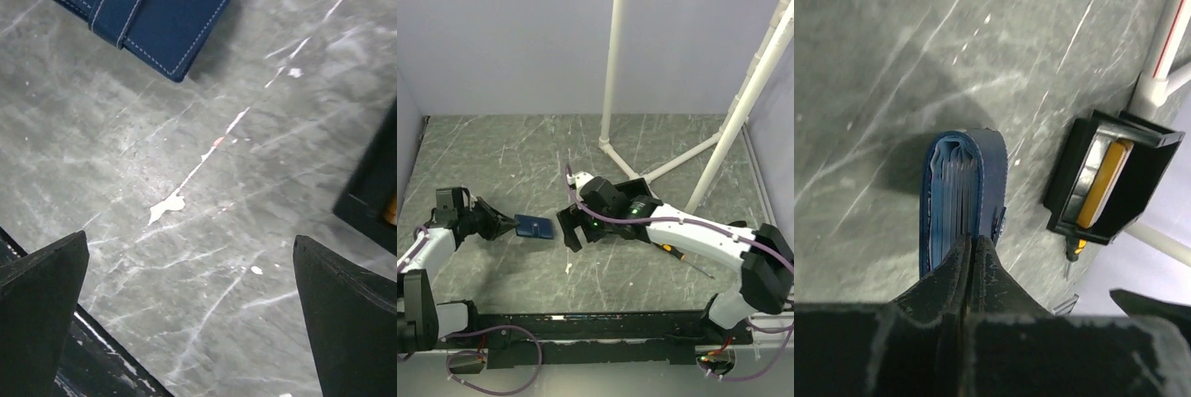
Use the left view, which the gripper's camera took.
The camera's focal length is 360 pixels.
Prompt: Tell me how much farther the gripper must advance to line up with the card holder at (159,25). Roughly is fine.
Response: 14cm or so.

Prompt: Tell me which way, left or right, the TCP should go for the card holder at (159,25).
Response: Confirmed: left.

